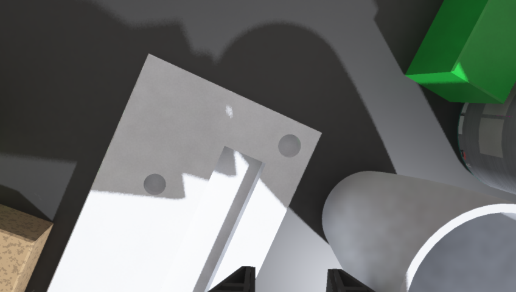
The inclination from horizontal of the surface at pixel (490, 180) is 90 deg.
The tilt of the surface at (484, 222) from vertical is 4 deg.
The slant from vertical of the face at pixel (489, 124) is 0 deg.
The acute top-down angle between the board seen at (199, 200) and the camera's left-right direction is 66 deg.
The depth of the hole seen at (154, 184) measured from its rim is 0.6 cm.
